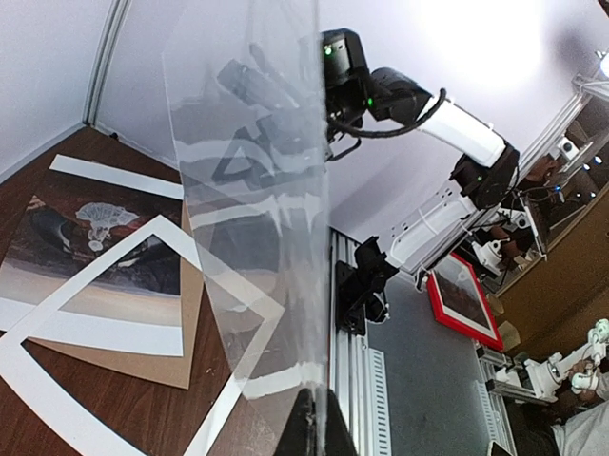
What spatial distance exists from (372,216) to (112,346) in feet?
2.21

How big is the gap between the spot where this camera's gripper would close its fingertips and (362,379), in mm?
507

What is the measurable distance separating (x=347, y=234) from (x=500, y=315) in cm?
254.0

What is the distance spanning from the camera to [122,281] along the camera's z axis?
431 mm

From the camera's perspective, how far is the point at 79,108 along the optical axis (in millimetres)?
599

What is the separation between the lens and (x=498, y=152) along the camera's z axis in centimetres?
44.1

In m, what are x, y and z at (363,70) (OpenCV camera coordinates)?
(0.060, -0.201, 0.347)

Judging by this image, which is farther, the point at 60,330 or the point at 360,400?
the point at 360,400

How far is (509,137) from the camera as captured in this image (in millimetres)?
668

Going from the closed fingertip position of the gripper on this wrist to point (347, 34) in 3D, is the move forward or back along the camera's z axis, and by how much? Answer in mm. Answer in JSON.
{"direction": "forward", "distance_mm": 222}

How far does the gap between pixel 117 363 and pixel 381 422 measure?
43.7 cm

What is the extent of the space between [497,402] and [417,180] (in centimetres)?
64.0

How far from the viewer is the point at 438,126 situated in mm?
401

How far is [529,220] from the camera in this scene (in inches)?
26.37

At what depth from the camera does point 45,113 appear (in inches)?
18.76

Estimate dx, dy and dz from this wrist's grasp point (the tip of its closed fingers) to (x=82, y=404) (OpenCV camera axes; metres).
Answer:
(-0.281, 0.149, 0.190)

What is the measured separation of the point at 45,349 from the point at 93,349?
0.228ft

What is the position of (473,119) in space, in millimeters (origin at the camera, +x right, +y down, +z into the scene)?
(241, -179, 419)

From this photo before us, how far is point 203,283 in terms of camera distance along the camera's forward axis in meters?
0.52

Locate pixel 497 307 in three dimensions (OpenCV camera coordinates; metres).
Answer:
(1.744, 0.660, 2.648)

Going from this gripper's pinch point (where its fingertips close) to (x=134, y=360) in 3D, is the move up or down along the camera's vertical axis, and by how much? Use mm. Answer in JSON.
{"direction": "down", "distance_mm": 112}

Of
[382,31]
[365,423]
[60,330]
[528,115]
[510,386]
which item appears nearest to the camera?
[60,330]

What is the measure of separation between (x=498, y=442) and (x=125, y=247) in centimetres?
91.4

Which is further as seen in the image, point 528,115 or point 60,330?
point 528,115

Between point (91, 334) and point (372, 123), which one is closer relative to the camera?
point (91, 334)

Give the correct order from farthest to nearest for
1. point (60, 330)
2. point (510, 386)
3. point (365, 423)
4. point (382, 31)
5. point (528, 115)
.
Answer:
point (510, 386)
point (528, 115)
point (382, 31)
point (365, 423)
point (60, 330)

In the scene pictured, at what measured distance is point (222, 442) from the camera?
13.80 inches
